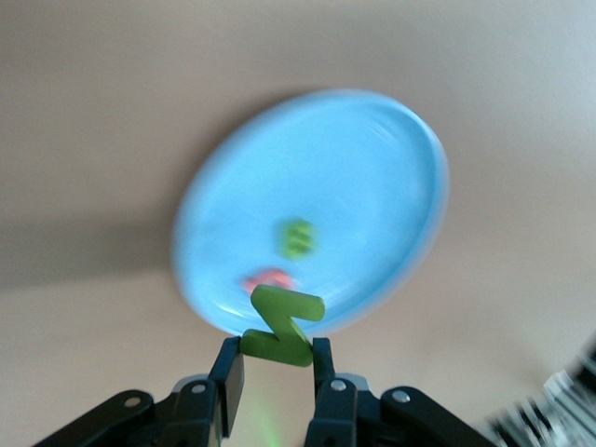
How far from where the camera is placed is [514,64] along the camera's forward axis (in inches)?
10.55

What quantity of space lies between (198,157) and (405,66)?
0.144 metres

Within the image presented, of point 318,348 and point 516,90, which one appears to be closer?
point 318,348

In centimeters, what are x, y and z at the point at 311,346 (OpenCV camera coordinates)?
(0.5, 5.2, 15.5)

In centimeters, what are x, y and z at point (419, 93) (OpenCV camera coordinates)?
(8.2, -9.1, 24.7)

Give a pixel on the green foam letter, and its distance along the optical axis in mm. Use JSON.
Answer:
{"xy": [281, 327], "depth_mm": 152}

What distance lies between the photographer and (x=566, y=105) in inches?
12.45

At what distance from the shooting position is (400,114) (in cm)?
22.2

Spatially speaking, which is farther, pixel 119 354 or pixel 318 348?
pixel 119 354

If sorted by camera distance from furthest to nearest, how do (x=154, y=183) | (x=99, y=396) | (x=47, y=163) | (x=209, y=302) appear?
(x=99, y=396), (x=209, y=302), (x=154, y=183), (x=47, y=163)

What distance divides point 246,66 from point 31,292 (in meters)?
0.182

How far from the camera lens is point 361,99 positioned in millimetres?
204

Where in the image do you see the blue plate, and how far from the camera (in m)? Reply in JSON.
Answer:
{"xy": [372, 159], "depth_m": 0.256}

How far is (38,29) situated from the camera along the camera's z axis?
0.499ft

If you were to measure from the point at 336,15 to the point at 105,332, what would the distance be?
25.1 centimetres

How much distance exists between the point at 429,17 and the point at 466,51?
0.043 meters

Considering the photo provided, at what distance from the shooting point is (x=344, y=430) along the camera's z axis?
88mm

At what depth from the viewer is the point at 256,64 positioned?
0.195 m

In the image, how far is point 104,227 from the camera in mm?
209
